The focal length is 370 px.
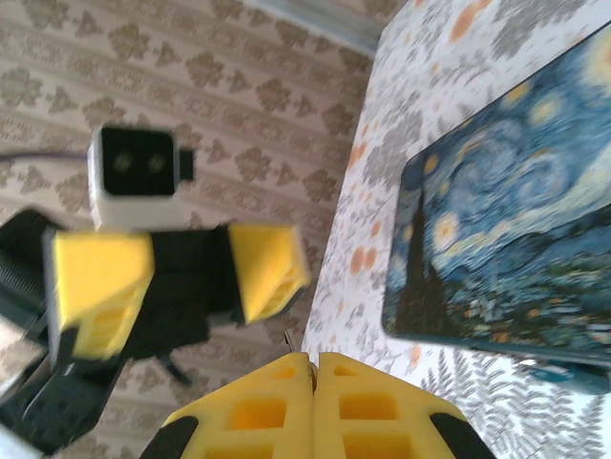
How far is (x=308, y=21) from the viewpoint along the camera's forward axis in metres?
0.734

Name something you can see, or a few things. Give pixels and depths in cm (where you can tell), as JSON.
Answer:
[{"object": "box", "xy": [506, 240], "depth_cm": 16.4}, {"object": "key", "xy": [288, 338]}]

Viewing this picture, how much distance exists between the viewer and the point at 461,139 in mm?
217

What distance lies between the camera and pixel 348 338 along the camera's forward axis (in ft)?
1.520

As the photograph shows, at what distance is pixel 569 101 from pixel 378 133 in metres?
0.419

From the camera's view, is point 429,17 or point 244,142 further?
point 244,142

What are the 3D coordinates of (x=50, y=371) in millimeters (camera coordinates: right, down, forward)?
(-180, 99, 256)

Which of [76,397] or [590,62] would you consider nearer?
[590,62]

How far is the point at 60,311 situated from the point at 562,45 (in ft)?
1.114

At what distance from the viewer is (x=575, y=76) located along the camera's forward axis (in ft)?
0.499

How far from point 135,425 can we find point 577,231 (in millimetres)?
730

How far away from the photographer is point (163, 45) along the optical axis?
674 millimetres

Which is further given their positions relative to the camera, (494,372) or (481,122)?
(494,372)

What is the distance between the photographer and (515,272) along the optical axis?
0.155 m

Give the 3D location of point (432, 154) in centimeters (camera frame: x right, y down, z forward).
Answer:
(8.1, -4.9, 24.3)

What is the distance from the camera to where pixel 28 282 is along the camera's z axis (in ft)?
0.763

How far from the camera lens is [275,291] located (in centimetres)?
18.3

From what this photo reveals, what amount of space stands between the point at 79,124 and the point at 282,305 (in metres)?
0.617
